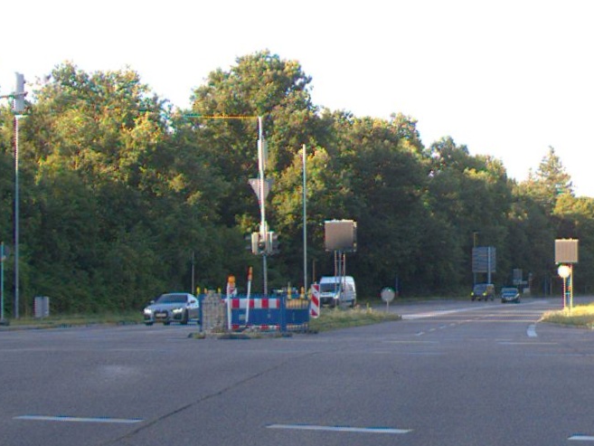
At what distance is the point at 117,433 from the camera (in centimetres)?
1407

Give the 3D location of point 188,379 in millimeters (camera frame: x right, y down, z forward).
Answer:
(-1517, 2115, 21008)

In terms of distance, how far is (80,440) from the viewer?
13.6 m

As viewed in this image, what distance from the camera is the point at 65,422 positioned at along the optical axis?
15380 mm

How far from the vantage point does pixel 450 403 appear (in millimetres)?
16347

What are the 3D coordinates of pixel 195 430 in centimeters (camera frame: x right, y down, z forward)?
(-98, 192, 1437)

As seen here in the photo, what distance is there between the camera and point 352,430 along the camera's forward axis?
1393 centimetres

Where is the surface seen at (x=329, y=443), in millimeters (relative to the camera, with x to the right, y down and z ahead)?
(284, 1850, 12853)

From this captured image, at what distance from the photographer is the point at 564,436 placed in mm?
13018

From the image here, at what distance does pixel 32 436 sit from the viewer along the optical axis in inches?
555

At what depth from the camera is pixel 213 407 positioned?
54.0 feet

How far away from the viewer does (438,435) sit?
43.8ft
